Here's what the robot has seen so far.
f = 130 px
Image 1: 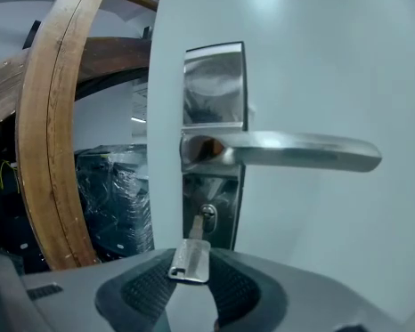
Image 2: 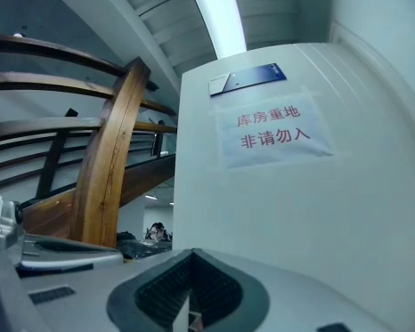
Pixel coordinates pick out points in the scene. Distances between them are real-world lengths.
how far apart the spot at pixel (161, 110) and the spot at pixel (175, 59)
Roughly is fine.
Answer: 47 centimetres
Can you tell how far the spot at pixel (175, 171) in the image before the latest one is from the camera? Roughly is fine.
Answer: 16 centimetres
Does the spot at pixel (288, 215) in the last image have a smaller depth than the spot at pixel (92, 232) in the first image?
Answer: yes
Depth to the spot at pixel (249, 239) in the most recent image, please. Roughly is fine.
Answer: 27 centimetres
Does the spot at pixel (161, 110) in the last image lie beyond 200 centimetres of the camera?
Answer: no
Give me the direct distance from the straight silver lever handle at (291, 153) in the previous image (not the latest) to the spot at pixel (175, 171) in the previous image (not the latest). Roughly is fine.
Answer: 13 centimetres
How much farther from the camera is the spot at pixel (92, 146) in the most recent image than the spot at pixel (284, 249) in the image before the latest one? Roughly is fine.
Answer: 34 centimetres
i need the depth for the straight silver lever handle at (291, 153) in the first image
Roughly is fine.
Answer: 7 centimetres
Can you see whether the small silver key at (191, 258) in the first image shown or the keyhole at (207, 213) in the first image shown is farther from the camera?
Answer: the keyhole
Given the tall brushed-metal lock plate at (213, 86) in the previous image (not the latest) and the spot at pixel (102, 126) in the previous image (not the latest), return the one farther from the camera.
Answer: the spot at pixel (102, 126) in the previous image (not the latest)
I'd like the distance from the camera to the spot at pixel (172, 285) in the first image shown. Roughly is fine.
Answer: 8 centimetres
